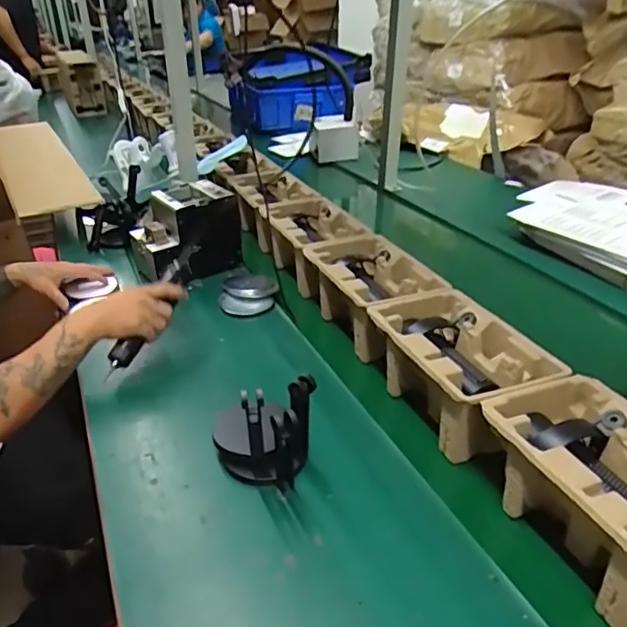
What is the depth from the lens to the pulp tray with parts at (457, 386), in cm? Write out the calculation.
Opposite edges: (370, 316), (497, 437)
Real span parallel to the image plane ≈ 22.4 cm
Apparent span = sqrt((497 - 370)^2 + (437 - 316)^2) = 175 px
Focal length ≈ 560 px
Distance from the camera = focal length * real span / apparent span = 560 * 22.4 / 175 = 71.7 cm
